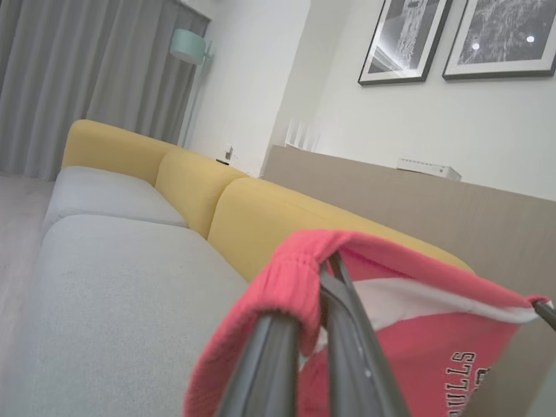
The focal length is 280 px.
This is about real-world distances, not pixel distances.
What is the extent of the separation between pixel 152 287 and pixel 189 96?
297.7cm

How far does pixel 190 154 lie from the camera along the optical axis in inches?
81.70

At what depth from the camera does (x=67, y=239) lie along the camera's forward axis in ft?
3.006

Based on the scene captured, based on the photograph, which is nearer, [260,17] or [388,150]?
[388,150]

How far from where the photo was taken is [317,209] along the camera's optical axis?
0.948 meters

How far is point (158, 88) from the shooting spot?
3.094 meters

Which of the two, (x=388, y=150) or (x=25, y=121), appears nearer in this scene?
(x=388, y=150)

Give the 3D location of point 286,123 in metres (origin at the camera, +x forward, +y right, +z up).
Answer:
(1.763, 0.055, 0.519)

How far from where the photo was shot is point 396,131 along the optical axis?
135.3cm

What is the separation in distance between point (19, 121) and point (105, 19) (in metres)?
1.166

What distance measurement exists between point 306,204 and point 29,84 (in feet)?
9.456

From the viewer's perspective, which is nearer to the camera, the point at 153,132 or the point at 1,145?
the point at 1,145

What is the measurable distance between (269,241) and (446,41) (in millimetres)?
1212

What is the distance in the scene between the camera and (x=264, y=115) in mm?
1841

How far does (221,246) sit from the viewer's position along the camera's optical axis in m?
1.310

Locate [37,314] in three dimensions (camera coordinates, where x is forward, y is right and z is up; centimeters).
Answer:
(59.3, -48.1, -21.3)

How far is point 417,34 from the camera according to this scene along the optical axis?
134.4 cm

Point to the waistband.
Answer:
[298,273]
